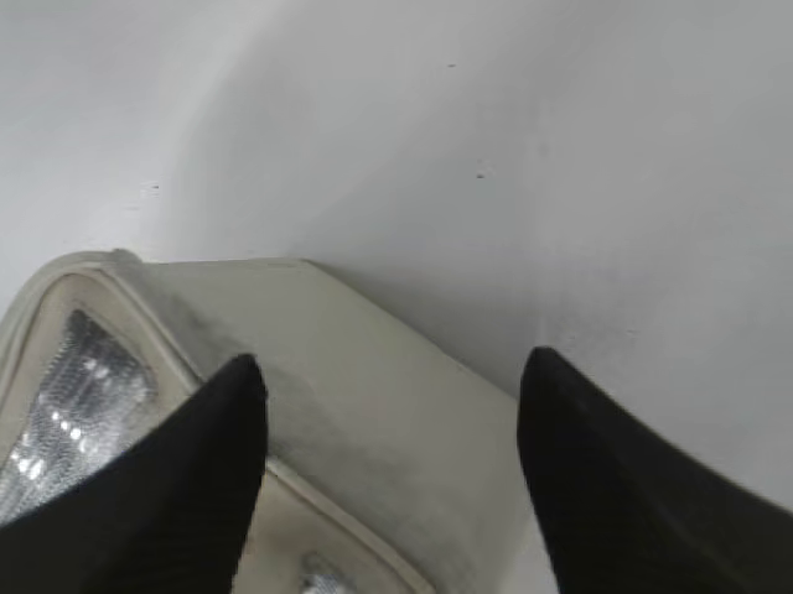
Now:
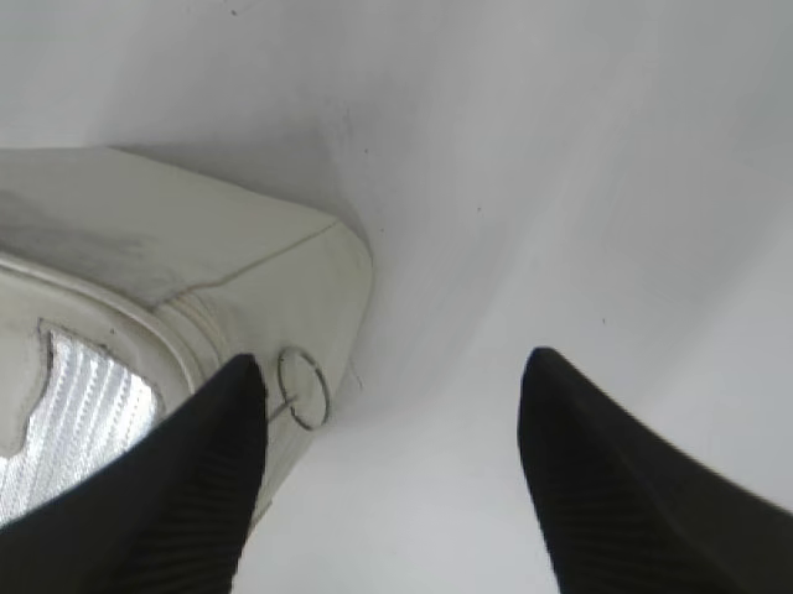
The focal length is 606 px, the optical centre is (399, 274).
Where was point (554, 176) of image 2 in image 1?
[769, 441]
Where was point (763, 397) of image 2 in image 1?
out of view
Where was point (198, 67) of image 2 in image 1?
[416, 224]
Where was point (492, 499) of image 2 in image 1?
out of view
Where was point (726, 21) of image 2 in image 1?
out of view
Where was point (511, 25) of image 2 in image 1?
[760, 280]
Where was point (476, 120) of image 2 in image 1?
[696, 360]
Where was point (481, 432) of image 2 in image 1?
out of view
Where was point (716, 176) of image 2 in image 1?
out of view
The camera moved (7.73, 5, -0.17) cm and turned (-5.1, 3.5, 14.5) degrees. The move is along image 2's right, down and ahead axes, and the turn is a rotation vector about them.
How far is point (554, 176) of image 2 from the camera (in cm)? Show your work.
In image 1: (769, 441)
Lens distortion: small
Without the rotation = (769, 441) rotated by (5.1, -3.5, -14.5) degrees = (737, 292)
Disparity in x = 737 - 554 = 183 px
Pixels from centre = 737 - 399 = 338 px
Depth = (focal length · move right - pixels from centre · move ahead) / disparity = (606 · 7.73 - 338 · (-0.17)) / 183 = (4684.38 - (-57.46)) / 183 = 4741.84 / 183 = 25.9 cm
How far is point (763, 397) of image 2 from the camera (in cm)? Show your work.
In image 1: out of view, so can't triangulate
Estimated depth ≈ 25.9 cm
